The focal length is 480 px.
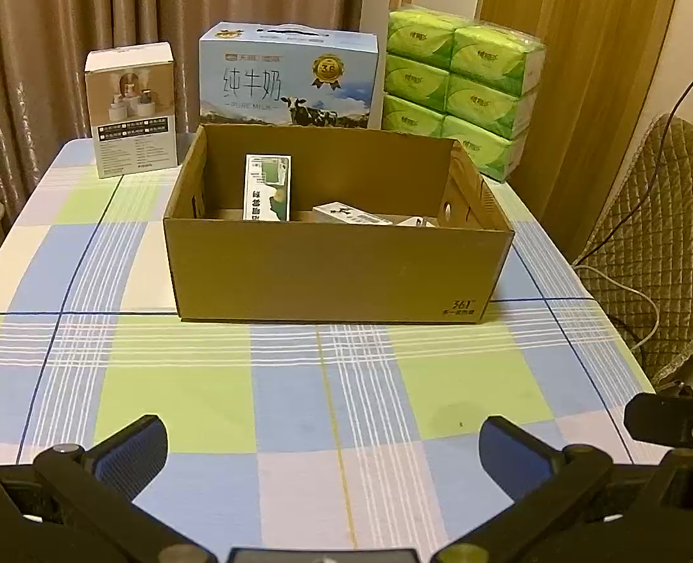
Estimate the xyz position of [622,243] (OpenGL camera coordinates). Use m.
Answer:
(0.632, 0.094, -0.965)

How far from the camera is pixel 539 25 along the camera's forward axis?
0.768 metres

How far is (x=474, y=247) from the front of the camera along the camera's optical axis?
449 mm

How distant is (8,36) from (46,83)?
23.9 cm

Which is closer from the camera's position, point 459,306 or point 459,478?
point 459,478

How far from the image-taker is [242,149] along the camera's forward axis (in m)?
0.575

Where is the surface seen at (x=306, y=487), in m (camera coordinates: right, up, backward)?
(-0.031, -0.165, -0.358)

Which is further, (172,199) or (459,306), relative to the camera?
(459,306)

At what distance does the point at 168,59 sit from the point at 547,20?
0.682 meters

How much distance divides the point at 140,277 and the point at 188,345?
124mm

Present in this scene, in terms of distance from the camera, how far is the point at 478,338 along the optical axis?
0.510m

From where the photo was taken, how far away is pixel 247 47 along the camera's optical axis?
2.090 ft

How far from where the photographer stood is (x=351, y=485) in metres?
0.364

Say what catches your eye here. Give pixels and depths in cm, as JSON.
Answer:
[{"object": "checked cloth", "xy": [222, 384], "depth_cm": 42.7}, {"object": "quilted chair", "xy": [684, 256], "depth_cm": 79.5}, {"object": "blue milk case", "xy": [287, 79], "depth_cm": 67.1}, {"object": "open brown cardboard box", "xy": [337, 275], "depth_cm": 45.6}, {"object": "green-and-white milk carton", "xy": [267, 188], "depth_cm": 55.9}, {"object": "white product box", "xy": [132, 108], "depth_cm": 61.4}]

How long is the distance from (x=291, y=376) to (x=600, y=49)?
910 millimetres

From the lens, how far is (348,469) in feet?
1.235

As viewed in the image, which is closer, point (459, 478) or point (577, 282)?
point (459, 478)

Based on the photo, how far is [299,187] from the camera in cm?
62.2
